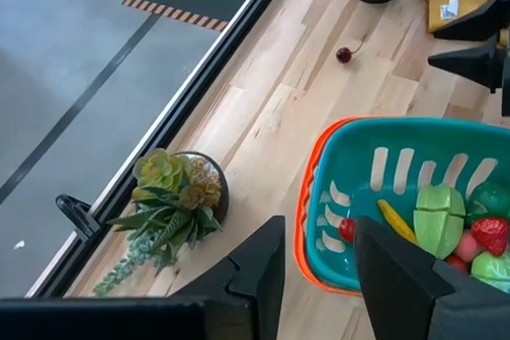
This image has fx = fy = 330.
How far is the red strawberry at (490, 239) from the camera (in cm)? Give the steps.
Actual size ≈ 3.2 cm
Endpoints: (490, 218), (490, 253)
Size in pixels = 253 - 218 = 35 px
Depth = focal length × actual size / size in pixels = 330 × 3.2 / 35 = 30.2 cm
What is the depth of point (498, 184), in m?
0.336
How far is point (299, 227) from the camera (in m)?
0.290
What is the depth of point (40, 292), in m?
0.371
